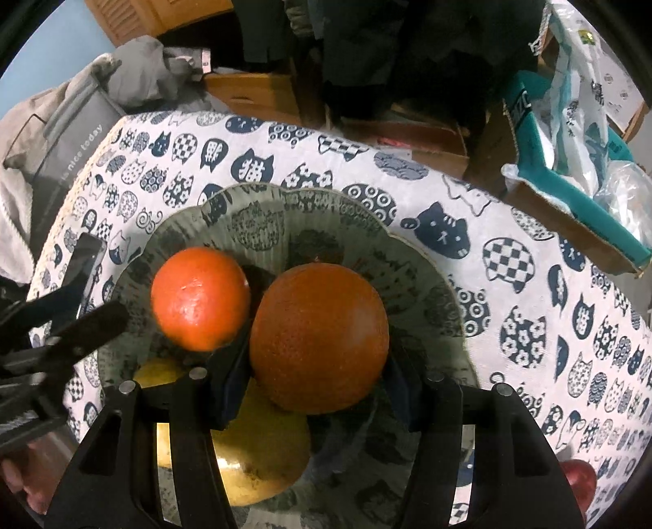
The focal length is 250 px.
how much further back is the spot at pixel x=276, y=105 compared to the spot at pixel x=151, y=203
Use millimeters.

350 mm.

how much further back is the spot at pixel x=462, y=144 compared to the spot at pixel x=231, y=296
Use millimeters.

280 mm.

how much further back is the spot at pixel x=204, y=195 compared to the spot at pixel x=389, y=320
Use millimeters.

60 mm.

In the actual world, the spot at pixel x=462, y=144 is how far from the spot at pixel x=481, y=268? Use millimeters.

Around 429 mm.

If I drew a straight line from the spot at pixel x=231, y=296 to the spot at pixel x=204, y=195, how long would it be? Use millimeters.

That's roughly 116 mm.

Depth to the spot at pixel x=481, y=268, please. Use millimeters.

I'd estimate 132 mm.

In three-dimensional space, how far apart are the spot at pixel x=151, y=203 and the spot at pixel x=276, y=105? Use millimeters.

approx 505 mm

